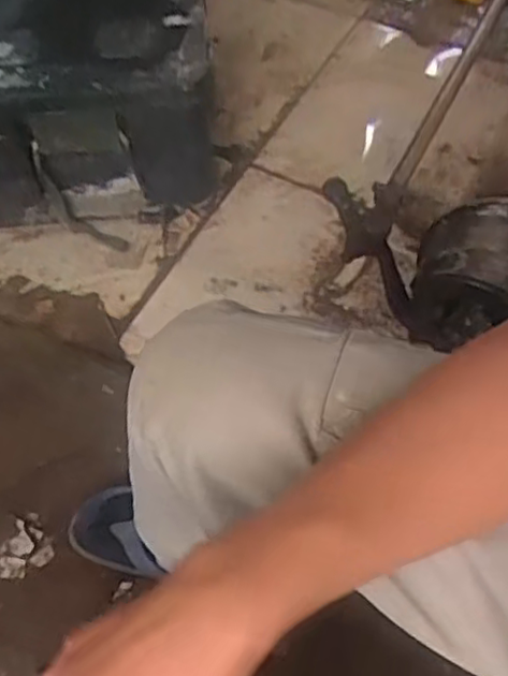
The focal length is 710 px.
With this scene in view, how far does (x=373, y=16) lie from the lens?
52.39 inches

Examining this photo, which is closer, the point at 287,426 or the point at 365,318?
the point at 287,426

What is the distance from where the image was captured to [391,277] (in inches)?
36.74

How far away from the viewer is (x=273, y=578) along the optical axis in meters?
0.272

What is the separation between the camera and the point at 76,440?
87.3cm

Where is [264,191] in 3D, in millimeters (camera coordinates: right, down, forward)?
(16, -222, 1157)

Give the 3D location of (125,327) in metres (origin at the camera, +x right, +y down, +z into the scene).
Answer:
(-0.181, -0.011, 1.003)

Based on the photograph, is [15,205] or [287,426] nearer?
[287,426]

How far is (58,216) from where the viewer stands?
1088mm

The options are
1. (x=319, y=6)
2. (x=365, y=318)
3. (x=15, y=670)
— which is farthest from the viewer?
(x=319, y=6)

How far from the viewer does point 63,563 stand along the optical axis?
80.5cm

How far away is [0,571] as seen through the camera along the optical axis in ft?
2.630

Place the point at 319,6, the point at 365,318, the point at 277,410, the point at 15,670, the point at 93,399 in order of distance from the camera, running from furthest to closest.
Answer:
the point at 319,6 > the point at 365,318 > the point at 93,399 > the point at 15,670 > the point at 277,410

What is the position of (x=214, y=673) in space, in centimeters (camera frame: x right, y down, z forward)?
(-1.6, 13.1, 26.2)

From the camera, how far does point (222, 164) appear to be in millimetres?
1181

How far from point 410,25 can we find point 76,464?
3.326ft

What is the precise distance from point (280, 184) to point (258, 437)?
84.7 centimetres

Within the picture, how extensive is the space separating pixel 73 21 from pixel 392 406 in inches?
33.32

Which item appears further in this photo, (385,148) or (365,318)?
(385,148)

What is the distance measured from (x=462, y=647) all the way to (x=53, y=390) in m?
0.648

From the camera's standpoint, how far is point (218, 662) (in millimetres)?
262

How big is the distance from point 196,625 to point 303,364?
14.7 centimetres

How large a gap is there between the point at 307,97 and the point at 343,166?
0.510ft
